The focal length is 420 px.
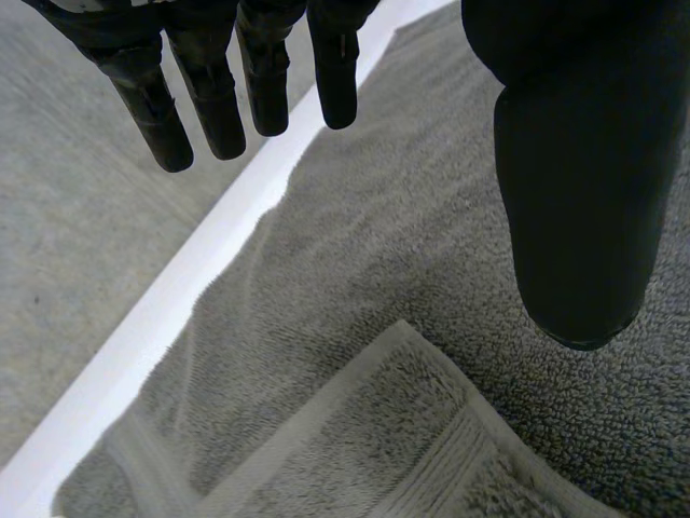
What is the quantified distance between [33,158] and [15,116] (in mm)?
52

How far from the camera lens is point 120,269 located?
595 mm

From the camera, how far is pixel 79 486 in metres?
0.341

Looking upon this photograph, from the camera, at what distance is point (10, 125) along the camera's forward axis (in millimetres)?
513

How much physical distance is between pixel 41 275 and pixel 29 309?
44 millimetres

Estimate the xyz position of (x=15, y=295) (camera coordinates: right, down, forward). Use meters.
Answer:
(-0.413, 0.041, 0.524)

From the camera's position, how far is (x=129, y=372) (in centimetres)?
47.4

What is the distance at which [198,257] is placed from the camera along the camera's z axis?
0.573 meters

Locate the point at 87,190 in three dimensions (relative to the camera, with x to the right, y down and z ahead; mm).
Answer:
(-349, -97, 567)

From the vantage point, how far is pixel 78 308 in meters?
0.566

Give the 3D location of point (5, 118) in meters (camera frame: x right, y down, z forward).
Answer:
(-0.414, -0.176, 0.511)

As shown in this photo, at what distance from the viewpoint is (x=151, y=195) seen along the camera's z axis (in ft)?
2.024

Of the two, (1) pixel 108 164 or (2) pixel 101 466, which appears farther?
(1) pixel 108 164

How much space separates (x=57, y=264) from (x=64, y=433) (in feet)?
0.696

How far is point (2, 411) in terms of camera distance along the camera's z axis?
0.523 metres

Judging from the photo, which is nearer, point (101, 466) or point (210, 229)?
point (101, 466)

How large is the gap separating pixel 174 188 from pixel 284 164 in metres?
0.176

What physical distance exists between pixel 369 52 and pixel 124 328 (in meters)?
0.541

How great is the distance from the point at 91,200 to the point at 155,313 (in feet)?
0.604

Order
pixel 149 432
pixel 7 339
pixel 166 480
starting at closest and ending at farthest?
pixel 166 480 → pixel 149 432 → pixel 7 339

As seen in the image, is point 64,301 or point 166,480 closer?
point 166,480

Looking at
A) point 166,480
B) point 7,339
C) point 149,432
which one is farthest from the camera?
point 7,339

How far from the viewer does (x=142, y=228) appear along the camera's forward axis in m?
0.612
